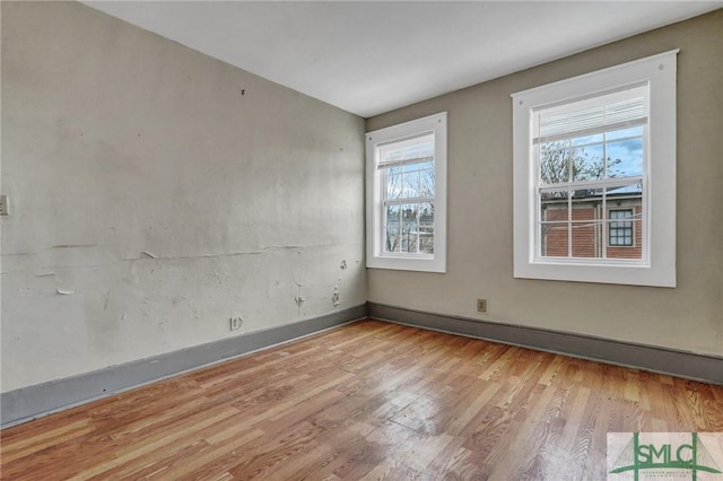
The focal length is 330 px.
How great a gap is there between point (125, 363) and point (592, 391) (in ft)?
10.3

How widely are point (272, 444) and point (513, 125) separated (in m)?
3.16

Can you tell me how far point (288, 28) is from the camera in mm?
2424

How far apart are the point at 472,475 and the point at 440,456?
6.6 inches

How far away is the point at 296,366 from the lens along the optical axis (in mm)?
2684

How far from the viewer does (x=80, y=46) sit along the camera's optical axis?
6.98ft

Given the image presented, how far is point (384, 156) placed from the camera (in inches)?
166

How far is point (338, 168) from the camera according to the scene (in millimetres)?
3926

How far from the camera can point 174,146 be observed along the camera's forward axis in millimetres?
2549

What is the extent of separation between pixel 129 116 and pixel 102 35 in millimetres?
520

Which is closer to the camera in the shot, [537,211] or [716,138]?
[716,138]

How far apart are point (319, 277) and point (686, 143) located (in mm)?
3263

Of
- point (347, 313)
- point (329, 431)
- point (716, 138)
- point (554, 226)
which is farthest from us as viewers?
point (347, 313)

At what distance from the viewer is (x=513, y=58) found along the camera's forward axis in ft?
9.38

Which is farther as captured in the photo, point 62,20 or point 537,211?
point 537,211

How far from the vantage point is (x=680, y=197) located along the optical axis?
2389mm

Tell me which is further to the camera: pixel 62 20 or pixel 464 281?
pixel 464 281

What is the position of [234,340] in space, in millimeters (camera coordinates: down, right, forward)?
(869, -1104, 2889)

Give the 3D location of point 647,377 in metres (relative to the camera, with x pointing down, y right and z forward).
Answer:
(0.99, 2.06, 2.39)

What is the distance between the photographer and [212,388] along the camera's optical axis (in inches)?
90.0

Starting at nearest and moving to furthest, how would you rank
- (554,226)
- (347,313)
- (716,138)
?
(716,138), (554,226), (347,313)

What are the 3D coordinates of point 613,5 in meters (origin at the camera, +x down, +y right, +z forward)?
(-1.56, 1.67, 2.20)

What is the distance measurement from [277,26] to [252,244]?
176cm
